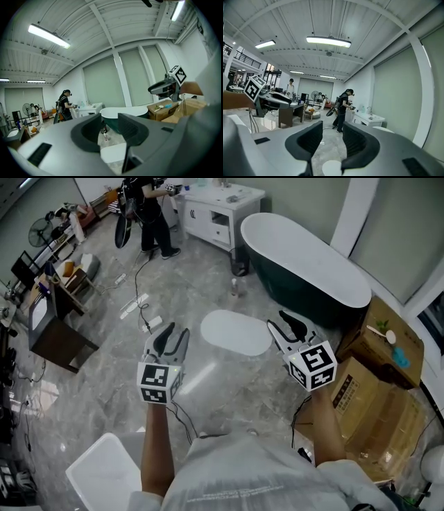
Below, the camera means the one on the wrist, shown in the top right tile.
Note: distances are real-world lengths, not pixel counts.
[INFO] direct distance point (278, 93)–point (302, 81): 4.9 m
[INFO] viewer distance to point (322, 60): 3.1 m
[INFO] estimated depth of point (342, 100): 1.9 m
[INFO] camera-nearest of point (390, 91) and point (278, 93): Point (278, 93)
